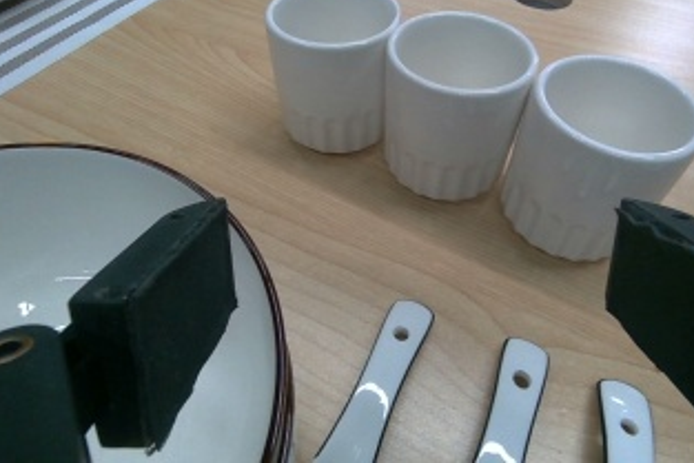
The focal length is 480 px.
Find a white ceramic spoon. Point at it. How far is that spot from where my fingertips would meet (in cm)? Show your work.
Where the fingertips would meet: at (415, 223), depth ≈ 11.2 cm
White ceramic spoon: at (409, 324), depth ≈ 18.5 cm
Ahead = object depth - fingertip depth = 18.5 - 11.2 = 7.3 cm
Right of the fingertips ≈ 0.3 cm
Down from the fingertips ≈ 4.3 cm
Total distance = sqrt(ahead^2 + right^2 + down^2) = sqrt(7.3^2 + 0.3^2 + 4.3^2) = 8.5 cm
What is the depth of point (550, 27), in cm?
34.8
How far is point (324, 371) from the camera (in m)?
0.181
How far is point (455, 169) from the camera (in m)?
0.214
